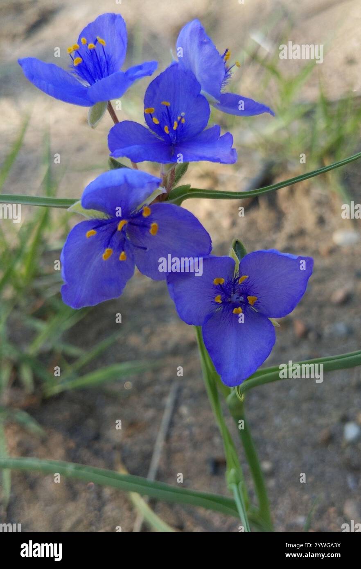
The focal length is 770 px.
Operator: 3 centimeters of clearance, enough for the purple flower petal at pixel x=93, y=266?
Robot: Yes
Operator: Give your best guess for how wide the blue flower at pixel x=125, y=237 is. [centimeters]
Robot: Around 3.3 centimeters
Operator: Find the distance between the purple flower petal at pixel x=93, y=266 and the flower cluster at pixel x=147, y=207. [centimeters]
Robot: Around 2.0 centimeters
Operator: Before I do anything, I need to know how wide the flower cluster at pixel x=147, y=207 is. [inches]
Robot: Around 2.3 inches
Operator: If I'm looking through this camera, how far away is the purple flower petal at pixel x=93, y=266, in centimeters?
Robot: Around 18.5 centimeters
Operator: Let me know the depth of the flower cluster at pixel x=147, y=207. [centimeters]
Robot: Around 17.9 centimeters
